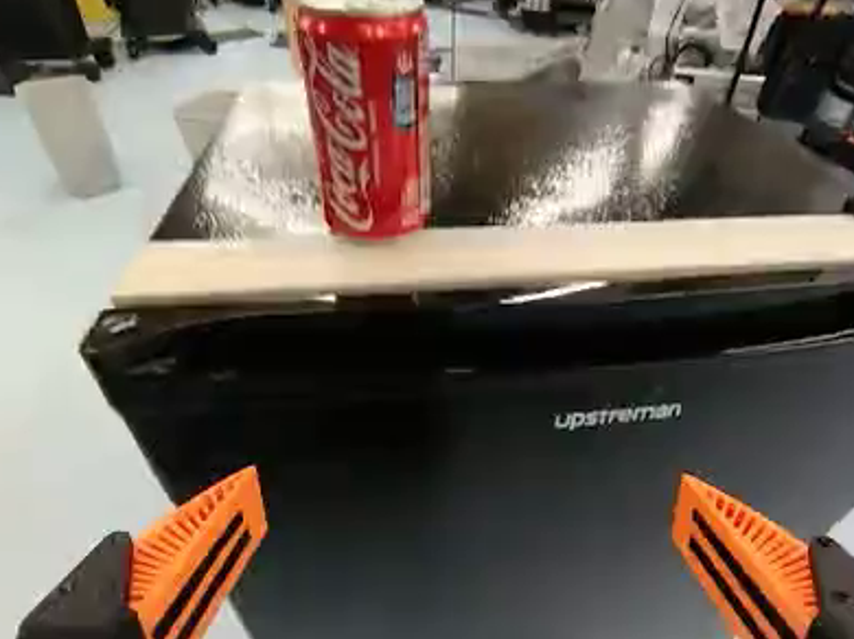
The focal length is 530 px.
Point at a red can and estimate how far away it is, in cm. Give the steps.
Location: (371, 125)
Endpoints: (306, 105), (427, 103)
Apparent size = sqrt((427 - 306)^2 + (105 - 103)^2) = 121 px
Physical size: about 5.5 cm
Distance = focal length * physical size / apparent size = 530 * 5.5 / 121 = 24.1 cm
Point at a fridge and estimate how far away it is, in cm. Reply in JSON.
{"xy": [476, 587], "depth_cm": 37.6}
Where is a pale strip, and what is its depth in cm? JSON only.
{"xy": [629, 250], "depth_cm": 28.3}
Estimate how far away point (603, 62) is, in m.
2.873
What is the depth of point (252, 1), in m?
6.059
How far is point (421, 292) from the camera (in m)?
0.253
